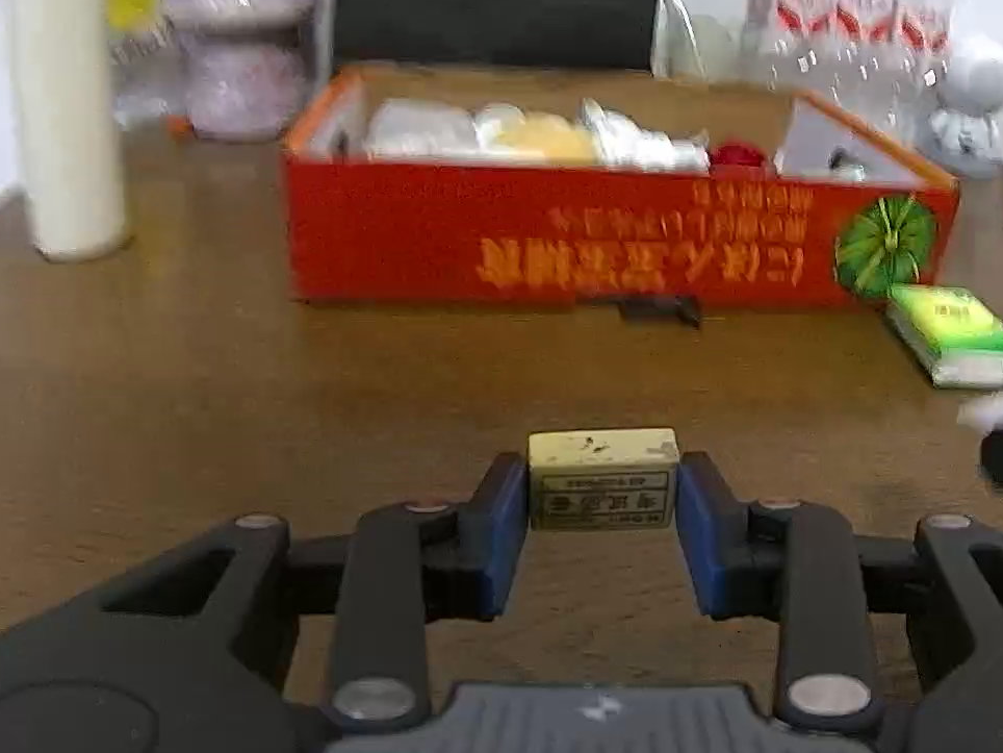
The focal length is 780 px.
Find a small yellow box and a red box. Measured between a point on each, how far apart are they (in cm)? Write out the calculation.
Small yellow box: at (605, 478), depth ≈ 13.7 cm
Red box: at (610, 239), depth ≈ 34.5 cm
Difference in the image plane ≈ 5.4 cm
Depth difference = 34.5 − 13.7 = 20.8 cm
Straight-line distance = √(difference in the image plane² + depth difference²) = √(5.4² + 20.8²) = 21.5 cm
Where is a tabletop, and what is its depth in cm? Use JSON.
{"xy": [89, 374], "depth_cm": 26.9}
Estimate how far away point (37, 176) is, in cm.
33.7
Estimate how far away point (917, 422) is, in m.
0.297
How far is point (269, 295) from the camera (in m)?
0.346
